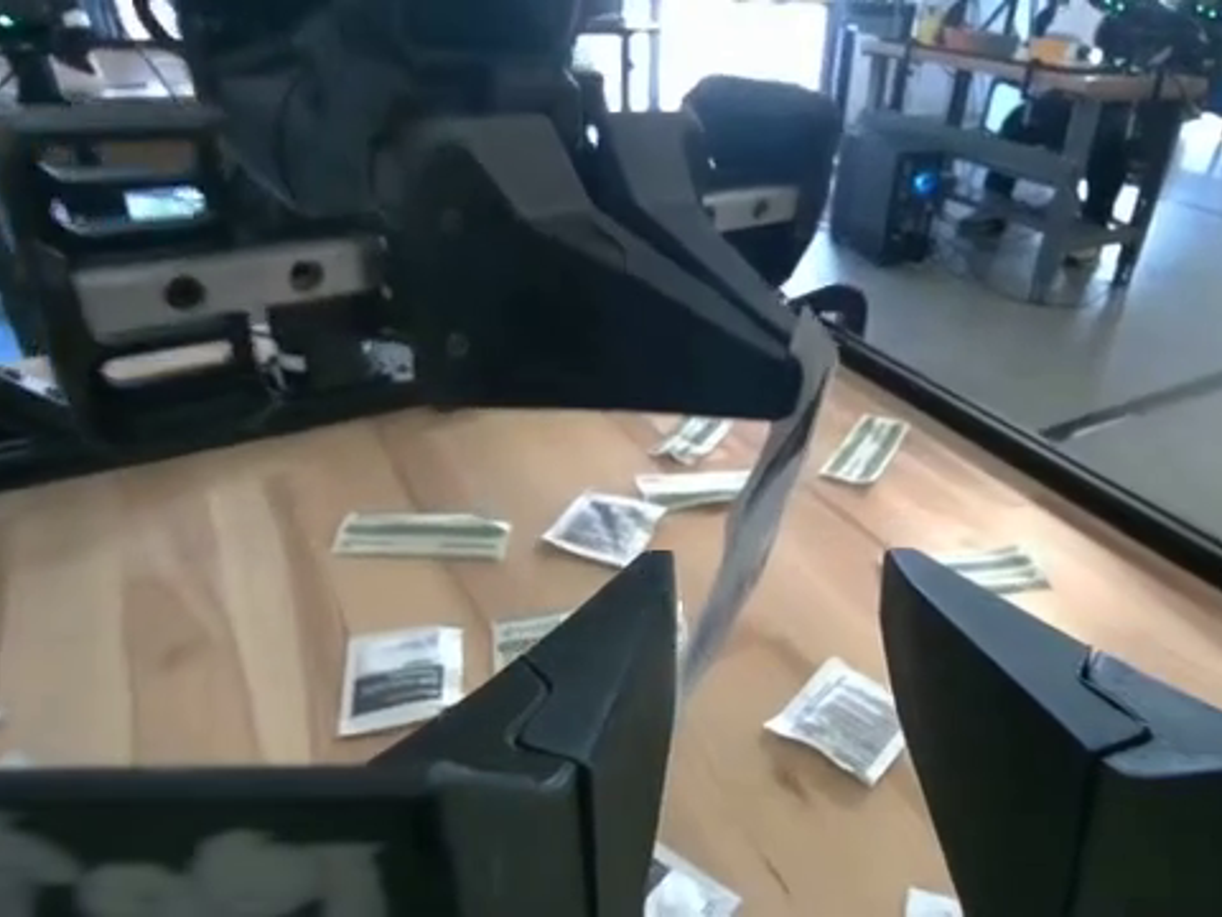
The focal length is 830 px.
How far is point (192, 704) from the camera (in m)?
0.34
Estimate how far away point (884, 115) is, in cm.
354.9
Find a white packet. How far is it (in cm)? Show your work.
Pixel: (403, 663)
Edge pixels: (344, 681), (462, 681)
Size in pixels = 462 - 344 = 118 px
True size ≈ 4.9 cm
Distance from the camera = focal length * true size / size in pixels = 830 * 4.9 / 118 = 34.5 cm
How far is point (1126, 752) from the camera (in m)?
0.06
